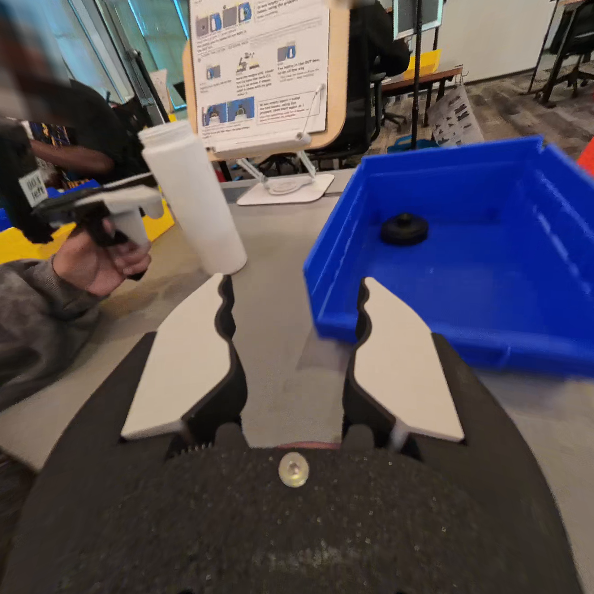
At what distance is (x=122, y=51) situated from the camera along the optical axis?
35.99 inches

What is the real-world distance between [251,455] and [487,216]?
45.1cm

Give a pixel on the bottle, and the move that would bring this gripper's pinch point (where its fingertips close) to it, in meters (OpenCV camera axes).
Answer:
(192, 199), offset (-0.132, -0.114, 0.175)

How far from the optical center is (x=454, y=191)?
1.180 ft

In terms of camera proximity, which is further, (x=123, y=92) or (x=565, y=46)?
(x=123, y=92)

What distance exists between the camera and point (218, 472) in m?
0.048

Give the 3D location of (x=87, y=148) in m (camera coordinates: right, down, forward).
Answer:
(-0.913, -0.645, 1.085)

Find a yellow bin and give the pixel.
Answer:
[19,238]

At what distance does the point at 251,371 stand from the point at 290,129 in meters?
0.444

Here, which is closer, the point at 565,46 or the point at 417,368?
the point at 417,368

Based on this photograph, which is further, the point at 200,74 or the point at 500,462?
the point at 200,74

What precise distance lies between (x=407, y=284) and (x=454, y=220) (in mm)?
169

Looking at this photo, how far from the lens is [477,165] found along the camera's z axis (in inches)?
13.09

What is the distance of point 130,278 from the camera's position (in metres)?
0.358

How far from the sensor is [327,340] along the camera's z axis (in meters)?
0.267

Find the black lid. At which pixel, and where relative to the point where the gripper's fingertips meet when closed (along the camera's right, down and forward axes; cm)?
(404, 229), offset (15.4, -8.7, 21.3)

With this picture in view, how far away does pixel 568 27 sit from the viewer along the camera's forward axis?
257.9cm

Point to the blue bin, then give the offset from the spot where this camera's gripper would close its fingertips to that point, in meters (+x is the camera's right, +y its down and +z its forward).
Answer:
[473,312], offset (0.180, 0.027, 0.110)

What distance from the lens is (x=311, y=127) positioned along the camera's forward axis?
1.484 ft

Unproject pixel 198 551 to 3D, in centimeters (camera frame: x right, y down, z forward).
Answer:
(-1.6, 4.0, 3.9)

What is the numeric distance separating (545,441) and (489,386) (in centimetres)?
4.3
